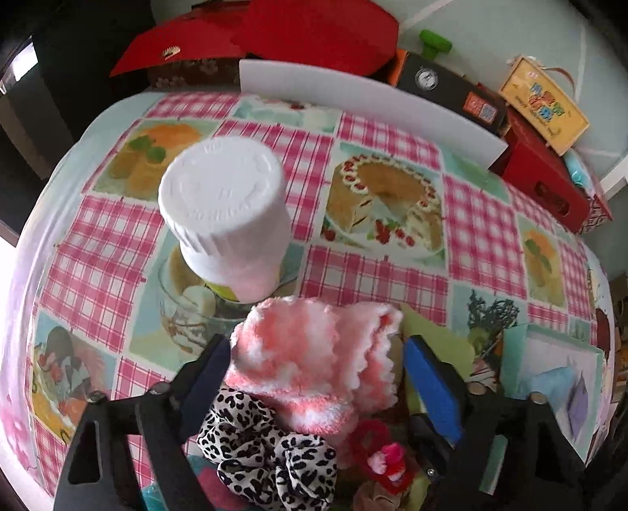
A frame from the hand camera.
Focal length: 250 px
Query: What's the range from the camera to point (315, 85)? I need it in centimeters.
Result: Estimated at 28 cm.
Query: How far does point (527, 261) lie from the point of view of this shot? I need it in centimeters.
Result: Its depth is about 22 cm.
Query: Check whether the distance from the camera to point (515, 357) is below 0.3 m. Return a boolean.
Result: true
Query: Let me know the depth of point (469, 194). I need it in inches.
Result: I'd say 9 in.
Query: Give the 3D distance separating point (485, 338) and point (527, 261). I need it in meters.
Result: I get 0.13 m.
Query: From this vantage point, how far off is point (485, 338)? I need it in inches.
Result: 7 in.
